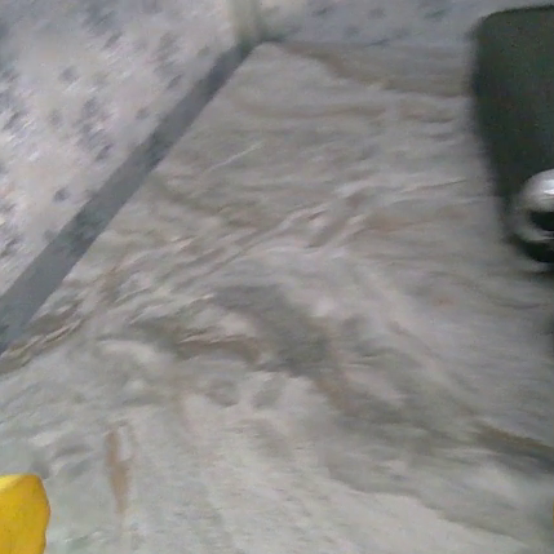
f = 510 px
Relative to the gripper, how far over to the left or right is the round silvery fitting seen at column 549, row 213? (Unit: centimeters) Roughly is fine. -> 12 centimeters to the right.
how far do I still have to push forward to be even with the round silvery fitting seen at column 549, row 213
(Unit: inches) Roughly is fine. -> Roughly 7 inches.
